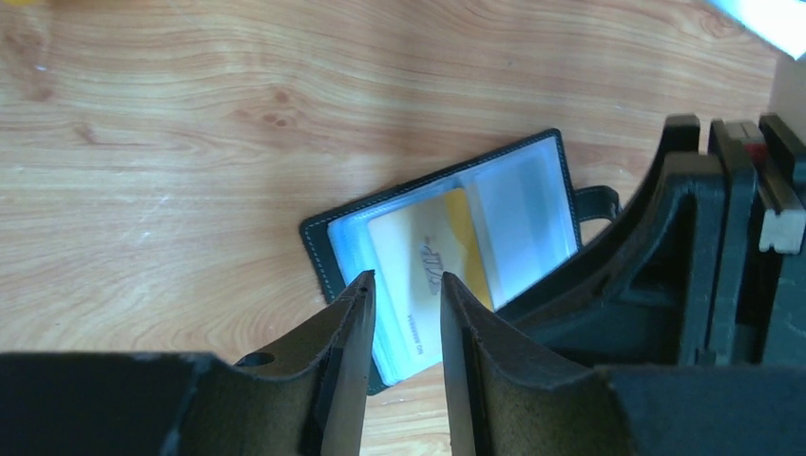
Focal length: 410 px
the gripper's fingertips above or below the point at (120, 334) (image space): above
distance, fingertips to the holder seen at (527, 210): 11.3 centimeters
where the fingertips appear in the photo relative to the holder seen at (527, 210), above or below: below
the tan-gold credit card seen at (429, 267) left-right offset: 1.1 centimeters right
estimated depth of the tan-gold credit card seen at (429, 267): 21.6 centimeters
